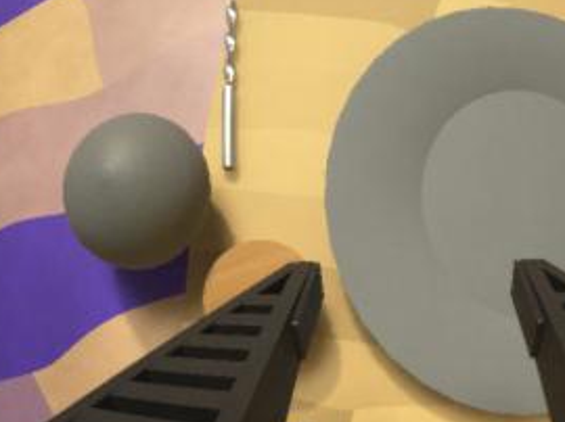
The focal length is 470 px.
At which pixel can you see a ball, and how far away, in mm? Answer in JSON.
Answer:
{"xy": [137, 191], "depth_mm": 143}

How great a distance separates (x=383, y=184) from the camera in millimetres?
182

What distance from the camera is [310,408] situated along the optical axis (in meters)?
0.18

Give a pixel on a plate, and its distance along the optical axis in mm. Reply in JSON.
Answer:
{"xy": [501, 184], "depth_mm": 185}

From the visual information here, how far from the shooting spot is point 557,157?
186 mm

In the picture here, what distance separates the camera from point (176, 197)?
0.494 feet

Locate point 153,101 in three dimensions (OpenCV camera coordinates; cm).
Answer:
(-6.0, -4.9, 20.6)

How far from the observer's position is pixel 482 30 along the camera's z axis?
18.8cm

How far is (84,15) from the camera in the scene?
217 millimetres

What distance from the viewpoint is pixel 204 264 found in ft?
0.63

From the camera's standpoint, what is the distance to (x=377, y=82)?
0.19 meters
